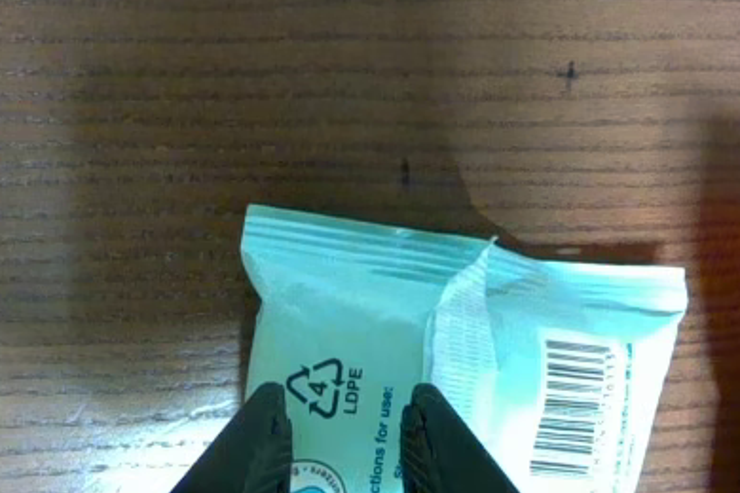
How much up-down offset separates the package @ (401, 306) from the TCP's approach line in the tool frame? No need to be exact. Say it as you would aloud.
one centimetre up
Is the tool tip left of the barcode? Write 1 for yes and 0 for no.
1
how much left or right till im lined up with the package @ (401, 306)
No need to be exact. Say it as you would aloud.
one centimetre right
